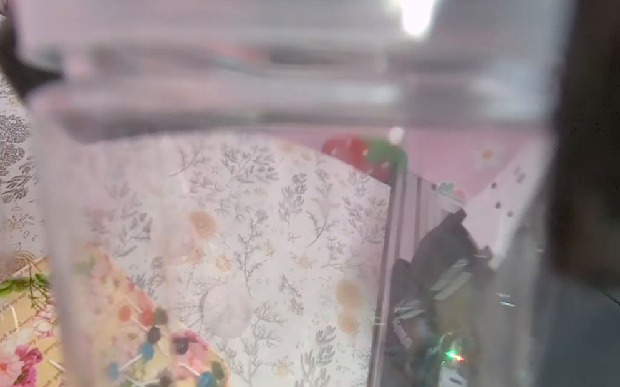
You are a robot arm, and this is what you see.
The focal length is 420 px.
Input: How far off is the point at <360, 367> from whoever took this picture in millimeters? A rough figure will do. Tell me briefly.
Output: Approximately 360 millimetres.
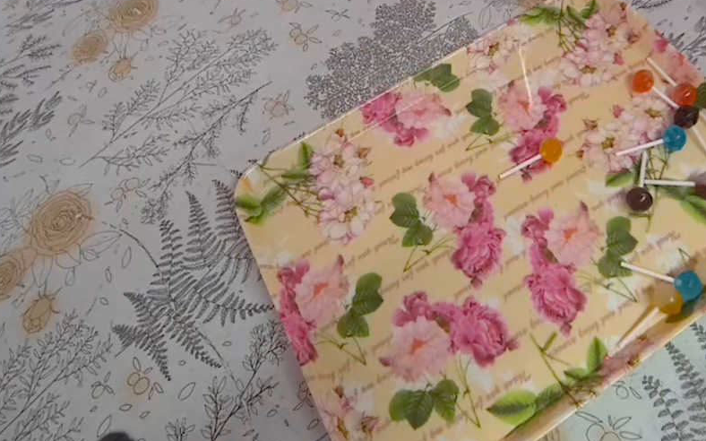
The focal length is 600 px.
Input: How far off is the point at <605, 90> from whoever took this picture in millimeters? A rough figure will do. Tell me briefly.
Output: Approximately 371 millimetres.
